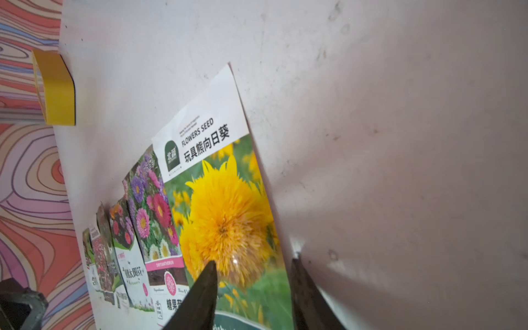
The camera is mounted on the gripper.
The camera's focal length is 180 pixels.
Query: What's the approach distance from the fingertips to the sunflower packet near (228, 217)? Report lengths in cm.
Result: 3.4 centimeters
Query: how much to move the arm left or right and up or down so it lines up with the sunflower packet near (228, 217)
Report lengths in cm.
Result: Left 1.9 centimeters, up 0.2 centimeters
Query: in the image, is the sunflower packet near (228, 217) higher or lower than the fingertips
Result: Higher
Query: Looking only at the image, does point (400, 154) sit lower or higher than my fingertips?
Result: Higher
